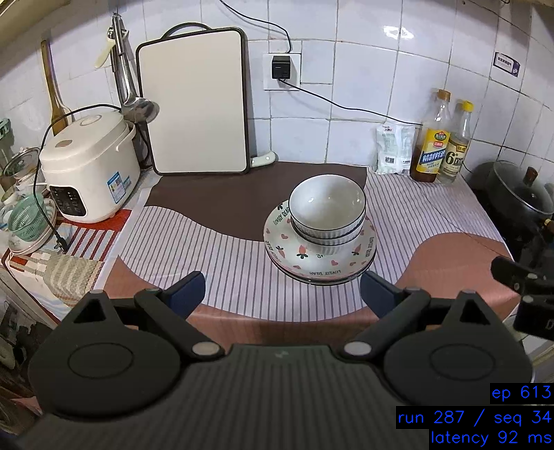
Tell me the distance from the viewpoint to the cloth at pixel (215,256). 47.4 cm
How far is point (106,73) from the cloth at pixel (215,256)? 58.7 cm
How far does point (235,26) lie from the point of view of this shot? 46.4 cm
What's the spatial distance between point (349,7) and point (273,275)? 58.9 cm
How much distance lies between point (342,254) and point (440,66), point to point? 53.8 cm
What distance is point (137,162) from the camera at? 63.8 cm
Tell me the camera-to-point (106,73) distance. 51.3 cm
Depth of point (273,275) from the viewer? 44.3 cm
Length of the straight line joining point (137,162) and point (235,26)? 44.4 cm
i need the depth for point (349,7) 41.7 cm
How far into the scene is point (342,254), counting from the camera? 44.7 cm
